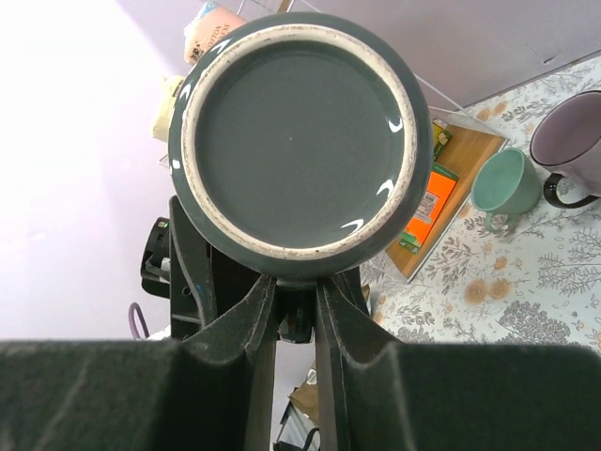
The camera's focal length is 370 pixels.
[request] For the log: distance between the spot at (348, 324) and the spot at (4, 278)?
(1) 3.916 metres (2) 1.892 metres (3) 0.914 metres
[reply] 3
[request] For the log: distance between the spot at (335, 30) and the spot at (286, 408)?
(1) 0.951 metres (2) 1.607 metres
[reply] 1
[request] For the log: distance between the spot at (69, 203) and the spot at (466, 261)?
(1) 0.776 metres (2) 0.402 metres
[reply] 1
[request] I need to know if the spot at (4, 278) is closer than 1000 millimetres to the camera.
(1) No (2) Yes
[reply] 2
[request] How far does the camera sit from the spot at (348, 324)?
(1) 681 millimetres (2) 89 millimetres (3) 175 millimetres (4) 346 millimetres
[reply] 2
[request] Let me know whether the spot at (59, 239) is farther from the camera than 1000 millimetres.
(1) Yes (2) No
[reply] 2
